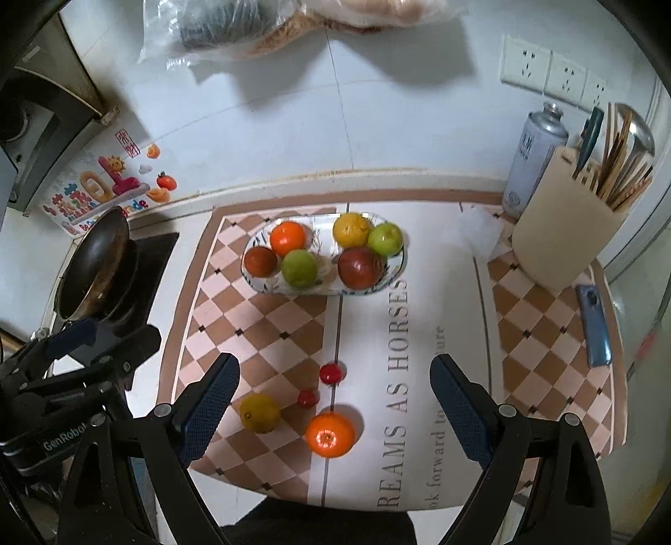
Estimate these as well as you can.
Q1. Is the red apple at (360, 266) small enough across to fit a 10 centimeters opening?
(A) No
(B) Yes
A1. (B) Yes

Q2. Which is further into the scene, the orange at (329, 436) or the red apple at (360, 266)?
(A) the red apple
(B) the orange
A2. (A) the red apple

